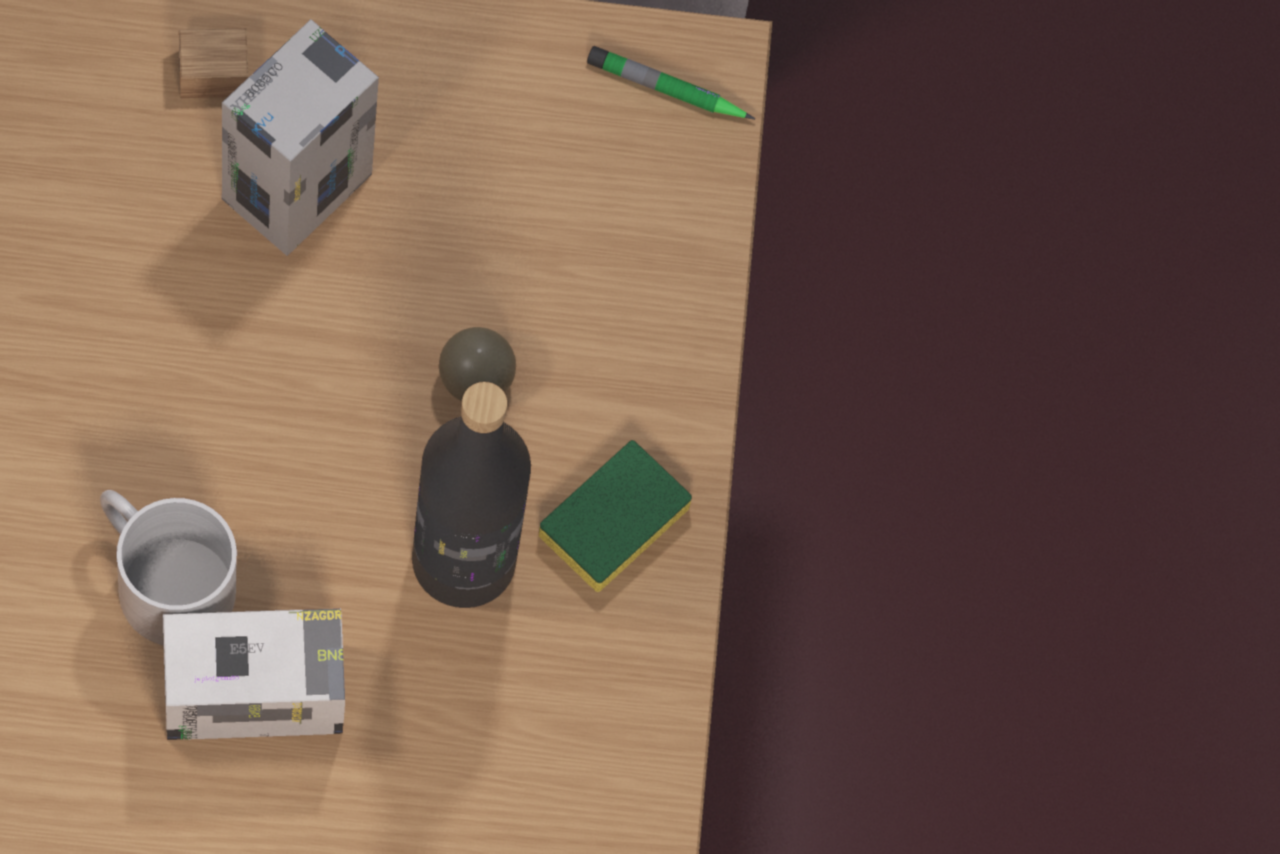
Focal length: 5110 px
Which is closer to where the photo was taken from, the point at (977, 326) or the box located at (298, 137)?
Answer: The box located at (298, 137).
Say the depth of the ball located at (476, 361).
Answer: 12.1 ft.
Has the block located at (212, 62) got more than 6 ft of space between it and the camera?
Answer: Yes.
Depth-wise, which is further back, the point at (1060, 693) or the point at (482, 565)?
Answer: The point at (1060, 693).
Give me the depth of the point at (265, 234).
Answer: 12.4 ft.
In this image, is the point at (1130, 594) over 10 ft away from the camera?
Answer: Yes.
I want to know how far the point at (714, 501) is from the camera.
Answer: 12.3 ft.
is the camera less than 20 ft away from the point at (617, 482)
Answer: Yes.
